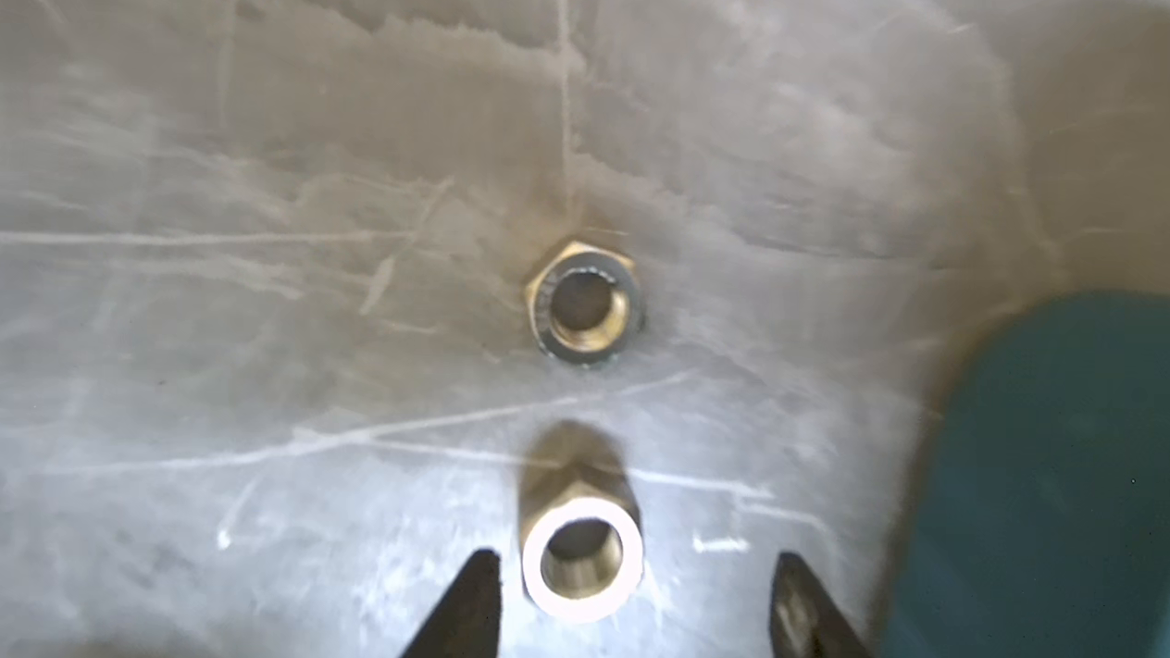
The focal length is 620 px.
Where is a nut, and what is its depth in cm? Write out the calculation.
Position in the image: (580, 296)
Opposite edges: (569, 240), (598, 363)
Size in the image = sqrt((598 - 569)^2 + (363 - 240)^2) = 126 px
Real size: about 2.3 cm
Distance = focal length * real size / size in the image = 620 * 2.3 / 126 = 11.3 cm
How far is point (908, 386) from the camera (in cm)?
14.4
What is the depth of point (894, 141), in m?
0.136
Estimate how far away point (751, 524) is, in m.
0.139
